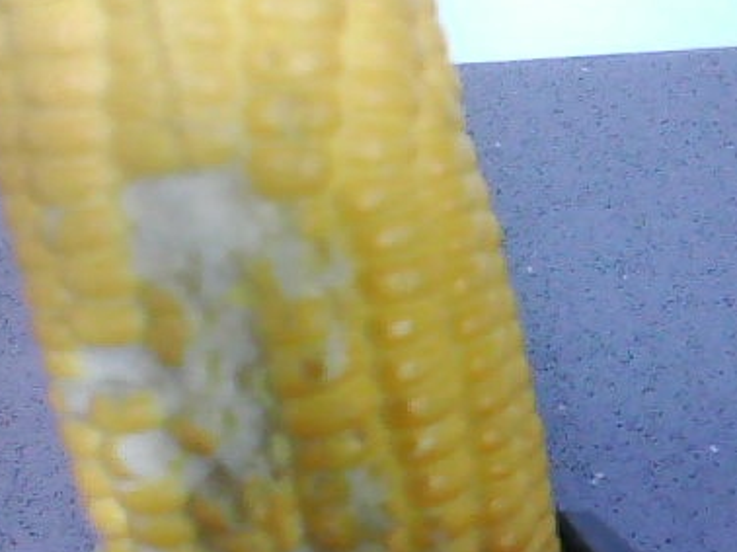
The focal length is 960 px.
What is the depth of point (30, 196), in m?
0.084
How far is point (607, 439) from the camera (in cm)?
44.9
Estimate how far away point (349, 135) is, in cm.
8.3
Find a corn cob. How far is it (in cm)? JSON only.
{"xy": [256, 236], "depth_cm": 8.6}
